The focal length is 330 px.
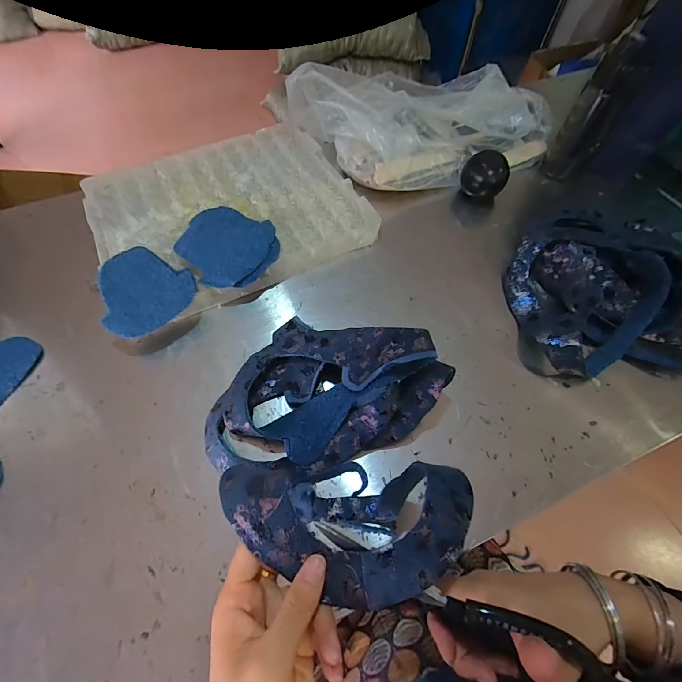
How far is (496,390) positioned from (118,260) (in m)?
0.59

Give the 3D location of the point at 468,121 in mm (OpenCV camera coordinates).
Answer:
(253, -436, 651)

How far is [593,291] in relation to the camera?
450 millimetres

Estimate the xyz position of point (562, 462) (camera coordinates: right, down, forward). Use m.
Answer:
(0.265, 0.145, 0.391)

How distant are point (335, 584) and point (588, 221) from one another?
66.2cm

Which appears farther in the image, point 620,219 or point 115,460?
point 620,219

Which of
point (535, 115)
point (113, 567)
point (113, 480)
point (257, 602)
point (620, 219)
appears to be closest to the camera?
point (257, 602)

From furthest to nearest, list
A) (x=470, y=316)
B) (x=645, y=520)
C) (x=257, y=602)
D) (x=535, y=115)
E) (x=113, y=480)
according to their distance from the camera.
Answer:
(x=645, y=520)
(x=535, y=115)
(x=470, y=316)
(x=113, y=480)
(x=257, y=602)

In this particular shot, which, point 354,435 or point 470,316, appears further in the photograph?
point 470,316

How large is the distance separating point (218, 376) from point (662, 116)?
91.2cm

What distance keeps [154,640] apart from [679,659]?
42.7cm

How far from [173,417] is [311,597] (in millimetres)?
310

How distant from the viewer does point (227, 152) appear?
0.68m

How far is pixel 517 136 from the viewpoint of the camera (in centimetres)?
65.8

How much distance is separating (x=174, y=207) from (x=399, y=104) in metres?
0.49

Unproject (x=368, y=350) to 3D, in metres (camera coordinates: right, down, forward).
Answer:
(0.033, 0.011, 0.393)

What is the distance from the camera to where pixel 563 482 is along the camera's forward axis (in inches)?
15.07

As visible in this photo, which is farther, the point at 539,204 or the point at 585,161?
the point at 539,204

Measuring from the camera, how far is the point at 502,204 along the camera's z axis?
0.66 meters

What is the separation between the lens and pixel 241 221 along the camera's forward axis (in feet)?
1.84

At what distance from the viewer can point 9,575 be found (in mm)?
346

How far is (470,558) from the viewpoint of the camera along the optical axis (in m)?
0.45

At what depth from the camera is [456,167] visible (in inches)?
25.64
